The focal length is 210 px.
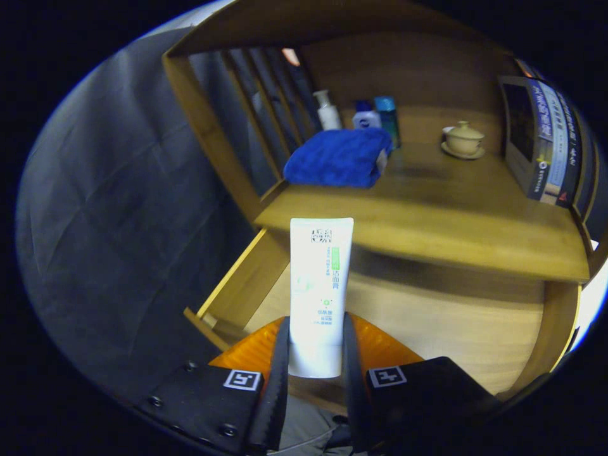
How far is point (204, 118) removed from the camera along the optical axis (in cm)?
24.3

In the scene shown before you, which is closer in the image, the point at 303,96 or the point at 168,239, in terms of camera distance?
the point at 303,96

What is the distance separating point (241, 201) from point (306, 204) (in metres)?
0.12

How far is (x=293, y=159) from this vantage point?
0.42 metres

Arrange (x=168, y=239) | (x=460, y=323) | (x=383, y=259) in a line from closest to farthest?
1. (x=460, y=323)
2. (x=383, y=259)
3. (x=168, y=239)

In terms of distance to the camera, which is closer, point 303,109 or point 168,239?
point 303,109

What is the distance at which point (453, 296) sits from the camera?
0.930ft

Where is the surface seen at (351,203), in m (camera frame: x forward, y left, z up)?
(0.344, -0.080, 0.048)

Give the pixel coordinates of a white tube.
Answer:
[320, 279]

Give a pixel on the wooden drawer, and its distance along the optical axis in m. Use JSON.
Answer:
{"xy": [443, 323], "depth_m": 0.261}

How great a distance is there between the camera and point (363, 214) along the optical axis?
313 millimetres

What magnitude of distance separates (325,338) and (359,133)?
1.537 feet

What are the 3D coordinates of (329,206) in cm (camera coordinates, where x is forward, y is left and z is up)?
(35.7, -4.4, 4.4)

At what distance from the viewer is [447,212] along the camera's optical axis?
0.26m

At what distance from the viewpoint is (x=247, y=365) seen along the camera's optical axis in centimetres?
7.3

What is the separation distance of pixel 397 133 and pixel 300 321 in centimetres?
52.4

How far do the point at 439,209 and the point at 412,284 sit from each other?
0.536ft

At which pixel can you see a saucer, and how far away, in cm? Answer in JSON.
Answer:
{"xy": [462, 154], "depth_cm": 33.4}

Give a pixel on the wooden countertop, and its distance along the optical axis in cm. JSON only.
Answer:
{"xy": [443, 215], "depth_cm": 25.5}

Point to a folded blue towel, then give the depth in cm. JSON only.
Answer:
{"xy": [339, 158], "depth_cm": 37.0}

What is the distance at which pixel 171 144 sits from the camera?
65.1 cm

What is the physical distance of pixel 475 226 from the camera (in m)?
0.22
